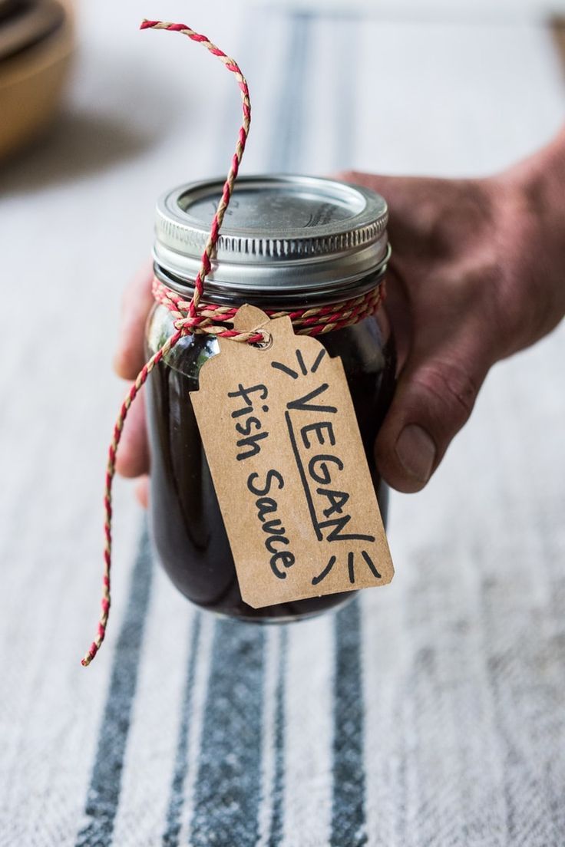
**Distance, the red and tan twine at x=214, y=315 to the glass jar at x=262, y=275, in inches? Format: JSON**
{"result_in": 0.7}

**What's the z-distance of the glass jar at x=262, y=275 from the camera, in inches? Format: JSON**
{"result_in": 15.7}

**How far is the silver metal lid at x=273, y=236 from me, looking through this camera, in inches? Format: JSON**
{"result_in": 15.6}

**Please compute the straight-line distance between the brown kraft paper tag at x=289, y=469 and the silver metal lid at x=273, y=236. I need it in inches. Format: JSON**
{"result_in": 2.7}

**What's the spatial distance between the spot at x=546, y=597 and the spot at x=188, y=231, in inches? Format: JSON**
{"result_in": 9.3}

